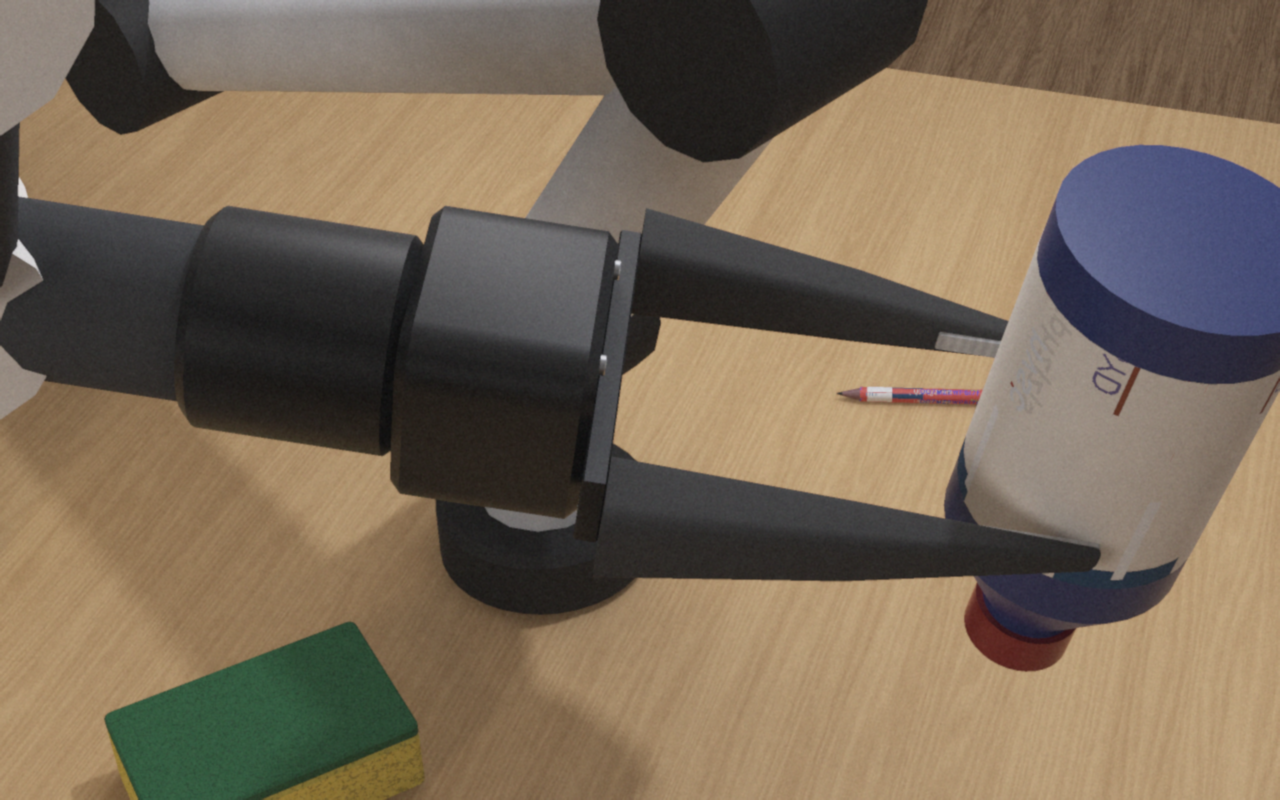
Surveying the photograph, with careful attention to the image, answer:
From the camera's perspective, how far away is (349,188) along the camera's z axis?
1113mm

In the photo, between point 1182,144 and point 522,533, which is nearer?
point 522,533

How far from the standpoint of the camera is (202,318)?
436mm

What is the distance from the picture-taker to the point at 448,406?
0.43 meters

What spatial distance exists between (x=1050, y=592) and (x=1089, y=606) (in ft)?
0.04

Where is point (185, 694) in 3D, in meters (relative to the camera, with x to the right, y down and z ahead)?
(-0.181, 0.117, 0.736)

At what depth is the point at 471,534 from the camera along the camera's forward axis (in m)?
0.81

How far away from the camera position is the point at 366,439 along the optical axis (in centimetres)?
45.1

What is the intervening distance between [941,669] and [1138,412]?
39.0 centimetres

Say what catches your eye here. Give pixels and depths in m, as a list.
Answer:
- bottle [1122, 389]: 0.412 m

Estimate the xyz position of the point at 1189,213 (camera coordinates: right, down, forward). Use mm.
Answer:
(125, -43, 422)

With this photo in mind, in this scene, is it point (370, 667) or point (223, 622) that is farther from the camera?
point (223, 622)

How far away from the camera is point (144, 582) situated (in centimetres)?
84.0

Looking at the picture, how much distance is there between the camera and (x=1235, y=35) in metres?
2.89

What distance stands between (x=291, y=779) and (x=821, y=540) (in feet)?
1.12

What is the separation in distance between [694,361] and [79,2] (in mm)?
705

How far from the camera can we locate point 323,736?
717mm

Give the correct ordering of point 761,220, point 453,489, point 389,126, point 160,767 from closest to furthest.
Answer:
point 453,489 < point 160,767 < point 761,220 < point 389,126
